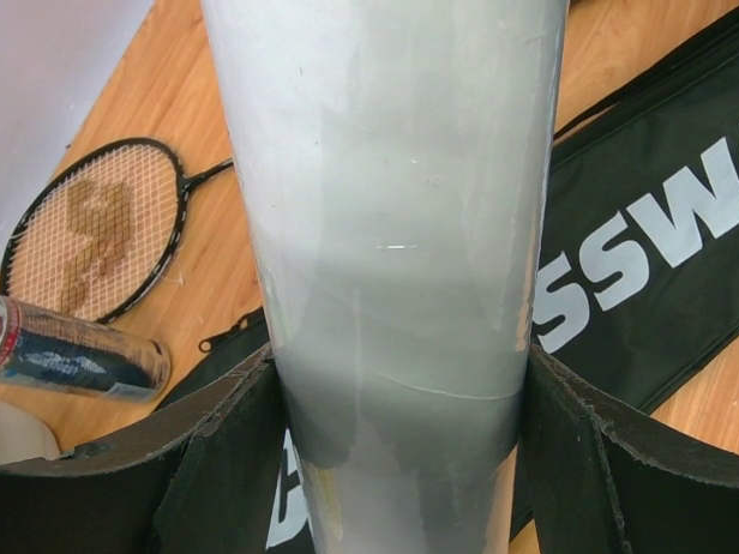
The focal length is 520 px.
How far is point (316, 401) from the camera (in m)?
0.11
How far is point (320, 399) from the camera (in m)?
0.11
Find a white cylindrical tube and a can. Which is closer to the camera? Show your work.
White cylindrical tube: pixel (388, 95), depth ≈ 7.3 cm
Can: pixel (28, 347), depth ≈ 31.6 cm
Compare the depths: 7.3 < 31.6
Answer: white cylindrical tube
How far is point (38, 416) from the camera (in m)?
0.46
